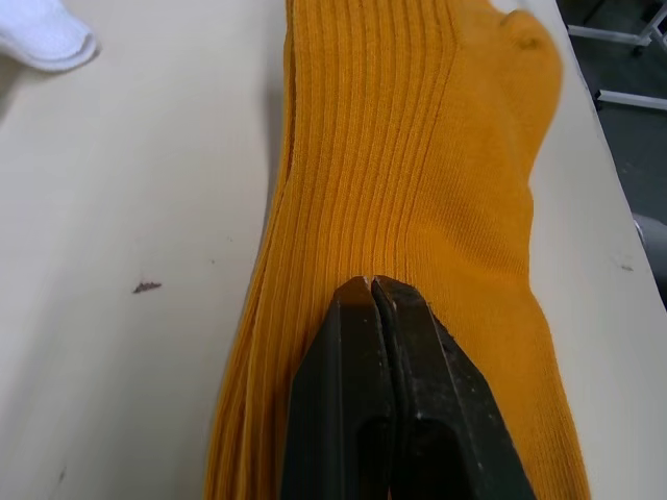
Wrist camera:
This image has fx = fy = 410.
closer: the spot at pixel (532, 201) or the spot at pixel (269, 303)	The spot at pixel (269, 303)
depth of the spot at pixel (297, 256)	0.099 m
range the spot at pixel (345, 352) to the spot at pixel (322, 36)	0.080 m
3D dist the spot at pixel (297, 256) to the spot at pixel (269, 303)	0.013 m
deeper of the spot at pixel (322, 36) and the spot at pixel (345, 352)	The spot at pixel (322, 36)
